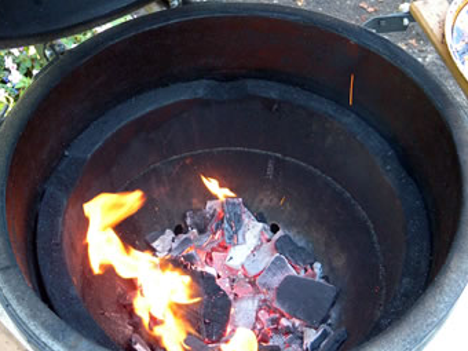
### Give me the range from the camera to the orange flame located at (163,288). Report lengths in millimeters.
1114 millimeters

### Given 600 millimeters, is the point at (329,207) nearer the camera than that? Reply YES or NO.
NO

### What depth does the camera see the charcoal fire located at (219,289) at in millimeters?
1123 millimeters

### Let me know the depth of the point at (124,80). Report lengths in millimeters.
1107 millimeters

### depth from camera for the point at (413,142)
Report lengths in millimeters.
1046 millimeters

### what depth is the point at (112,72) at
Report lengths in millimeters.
1084 millimeters

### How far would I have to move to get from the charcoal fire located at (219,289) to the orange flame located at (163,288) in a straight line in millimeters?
74 millimeters

